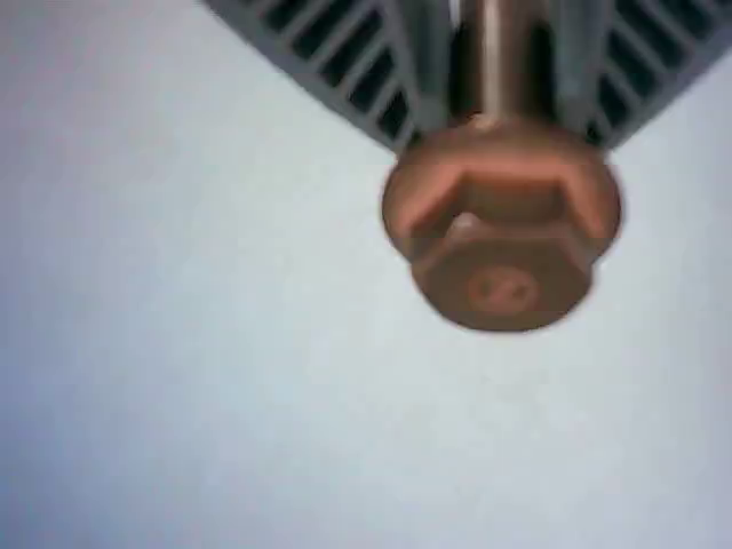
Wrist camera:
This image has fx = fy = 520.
Input: Distance from camera to the copper bolt at (504,229): does it exceed 4.5 cm? Reply YES or NO.
Output: YES.
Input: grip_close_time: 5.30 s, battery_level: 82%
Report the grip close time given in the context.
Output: The grip close time is 5.30 s.
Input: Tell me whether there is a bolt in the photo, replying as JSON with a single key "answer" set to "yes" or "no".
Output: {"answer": "yes"}
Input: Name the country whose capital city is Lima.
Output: Lima is the capital of Peru.
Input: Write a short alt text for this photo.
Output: A copper-coloured hex flange bolt is held between two ribbed gripper fingers above a plain pale surface.
Input: Tell me the distance between the camera and the spot at pixel (90,261). Measure in cm. Round it.
Output: 22
Input: How far is the spot at pixel (232,321) from me, looking through this camera (cm)? Round it.
Output: 23
Input: How much distance lies between the copper bolt at (504,229) and the spot at pixel (331,316), point to point (cm)? Round it.
Output: 17
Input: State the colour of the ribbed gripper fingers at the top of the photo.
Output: The ribbed gripper fingers are grey.
